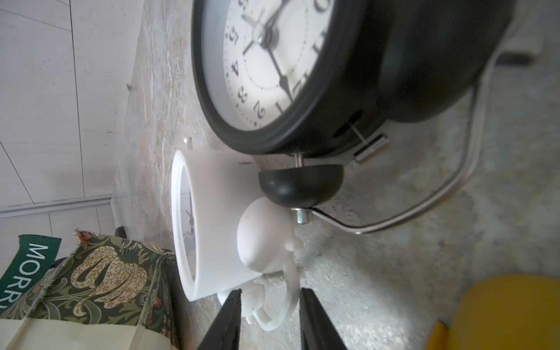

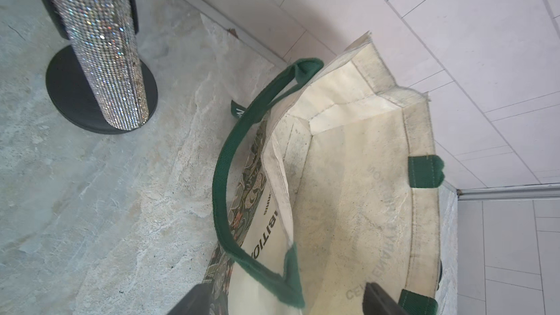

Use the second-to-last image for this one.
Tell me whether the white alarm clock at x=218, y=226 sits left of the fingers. yes
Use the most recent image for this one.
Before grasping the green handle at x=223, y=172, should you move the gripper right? no
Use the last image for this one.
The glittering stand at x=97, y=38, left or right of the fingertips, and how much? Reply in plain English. Maybe 4.6 inches to the left.
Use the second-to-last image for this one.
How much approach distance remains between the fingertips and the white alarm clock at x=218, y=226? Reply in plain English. About 0.5 inches along the axis.
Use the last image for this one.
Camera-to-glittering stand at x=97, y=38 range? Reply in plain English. The glittering stand at x=97, y=38 sits about 5.3 inches away.
